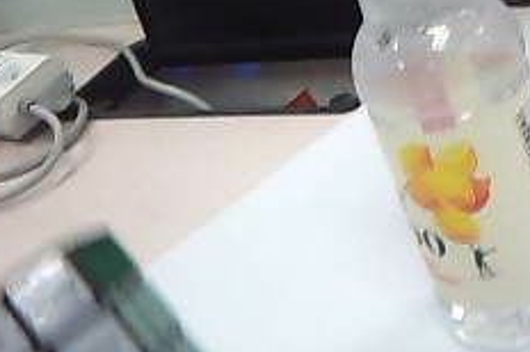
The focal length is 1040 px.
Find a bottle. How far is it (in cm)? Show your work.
Position in the image: (444, 76)
Edge pixels: (372, 118), (528, 66)
Apparent size = sqrt((528 - 372)^2 + (118 - 66)^2) = 164 px
True size ≈ 5.9 cm
Distance from the camera = focal length * true size / apparent size = 1040 * 5.9 / 164 = 37.4 cm
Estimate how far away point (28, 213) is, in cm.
64.1
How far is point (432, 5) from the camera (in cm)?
35.7
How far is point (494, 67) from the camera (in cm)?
36.1
